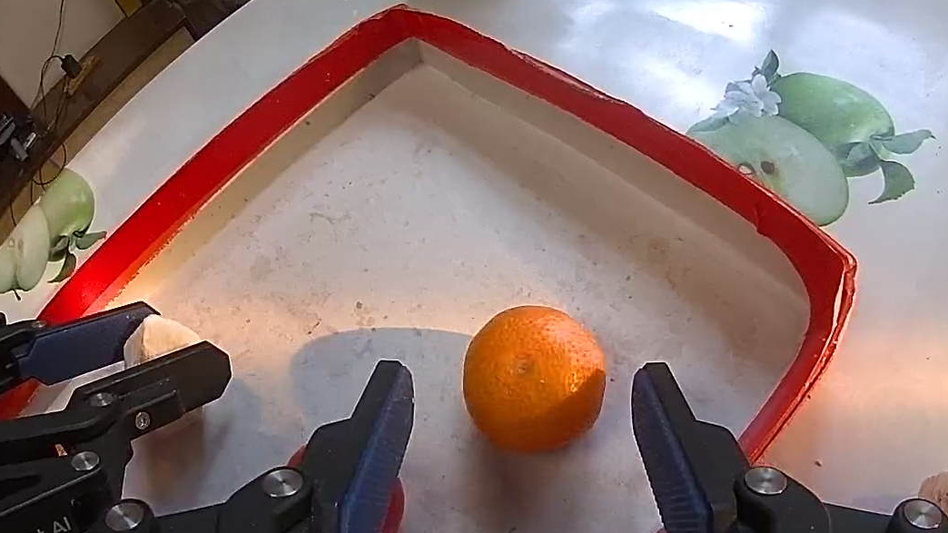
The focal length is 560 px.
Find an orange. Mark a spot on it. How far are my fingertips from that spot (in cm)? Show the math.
Where the fingertips would meet: pixel (523, 385), depth ~ 12.9 cm
Orange: pixel (531, 366), depth ~ 12.1 cm
Ahead = object depth - fingertip depth = 12.1 - 12.9 = -0.8 cm
Right of the fingertips ~ 0.2 cm
Down from the fingertips ~ -0.7 cm
Distance = sqrt(ahead**2 + right**2 + down**2) = sqrt((-0.8)**2 + 0.2**2 + (-0.7)**2) = 1.1 cm
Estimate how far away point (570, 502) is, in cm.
12.9
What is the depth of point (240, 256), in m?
0.20
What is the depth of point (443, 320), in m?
0.17
